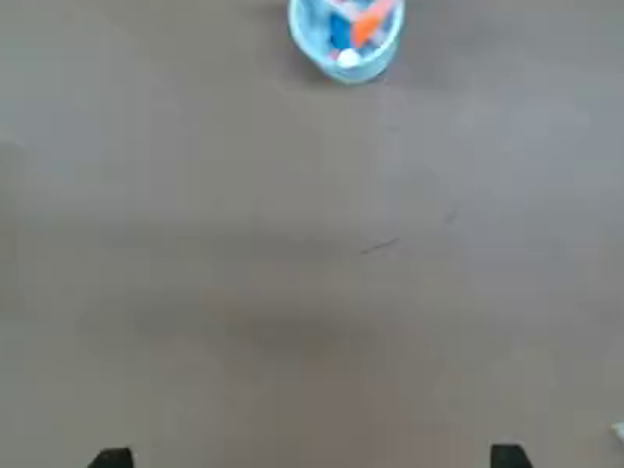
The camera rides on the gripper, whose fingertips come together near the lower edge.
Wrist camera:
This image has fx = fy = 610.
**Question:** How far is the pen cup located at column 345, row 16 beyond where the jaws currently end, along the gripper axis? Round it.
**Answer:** About 15 inches, forward only.

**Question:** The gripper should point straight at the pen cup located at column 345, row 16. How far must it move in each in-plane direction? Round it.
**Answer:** 0 inches to the right and 8 inches up should do it.

